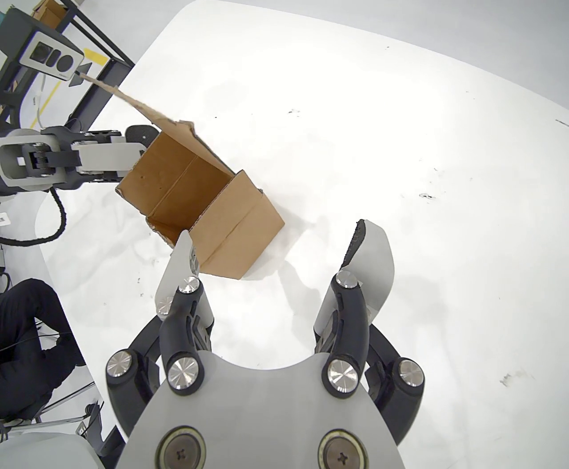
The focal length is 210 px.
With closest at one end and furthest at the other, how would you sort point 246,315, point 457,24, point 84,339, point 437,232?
point 437,232 → point 246,315 → point 84,339 → point 457,24

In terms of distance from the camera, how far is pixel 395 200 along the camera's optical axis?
19.7cm

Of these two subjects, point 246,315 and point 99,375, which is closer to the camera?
point 246,315

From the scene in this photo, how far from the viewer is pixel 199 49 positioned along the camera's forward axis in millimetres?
353

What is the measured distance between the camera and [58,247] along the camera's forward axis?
0.385m

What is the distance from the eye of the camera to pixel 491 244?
162 mm

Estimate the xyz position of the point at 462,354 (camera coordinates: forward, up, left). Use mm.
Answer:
(155, -99, -153)

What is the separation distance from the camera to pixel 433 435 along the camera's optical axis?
5.89 inches

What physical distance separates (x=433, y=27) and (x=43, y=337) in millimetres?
2123

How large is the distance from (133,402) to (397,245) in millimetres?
204

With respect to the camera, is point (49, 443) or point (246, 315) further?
point (49, 443)

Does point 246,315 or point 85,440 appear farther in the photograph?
point 85,440

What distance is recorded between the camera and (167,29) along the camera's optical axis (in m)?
0.407

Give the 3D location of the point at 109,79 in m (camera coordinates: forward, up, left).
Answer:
(1.099, 0.805, 0.861)

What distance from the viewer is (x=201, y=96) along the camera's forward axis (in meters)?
0.325

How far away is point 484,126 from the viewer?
18.0 centimetres

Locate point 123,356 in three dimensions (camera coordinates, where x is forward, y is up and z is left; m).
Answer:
(0.072, -0.044, 0.050)

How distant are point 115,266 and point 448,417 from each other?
0.419 meters

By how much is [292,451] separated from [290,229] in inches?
7.55

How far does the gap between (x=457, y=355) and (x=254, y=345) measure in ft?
0.586

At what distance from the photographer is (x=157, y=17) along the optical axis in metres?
1.669

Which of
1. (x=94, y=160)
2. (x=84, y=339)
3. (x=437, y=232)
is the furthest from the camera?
(x=84, y=339)

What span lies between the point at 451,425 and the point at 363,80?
33.7 centimetres
